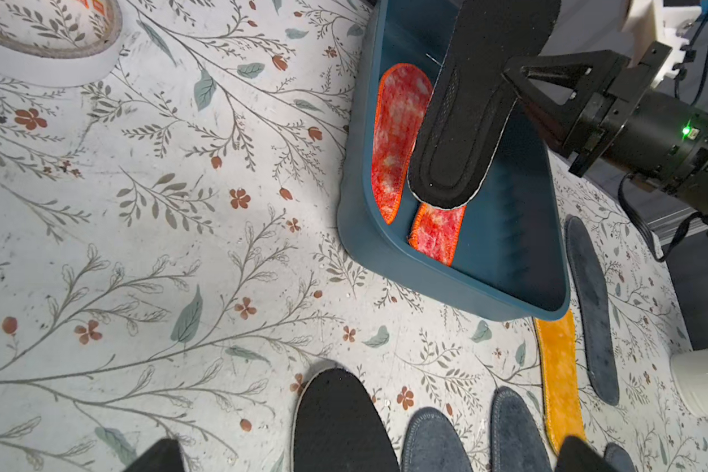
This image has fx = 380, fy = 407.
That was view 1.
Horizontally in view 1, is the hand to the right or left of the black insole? left
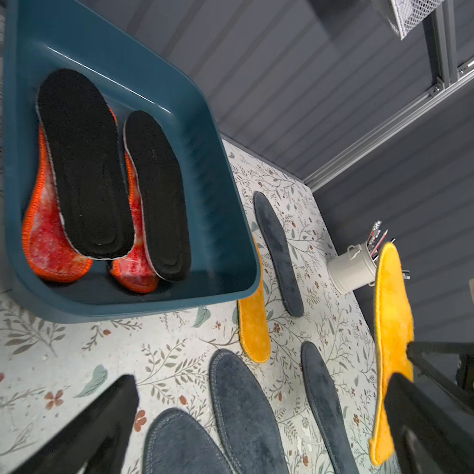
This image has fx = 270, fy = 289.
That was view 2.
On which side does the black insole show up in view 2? left
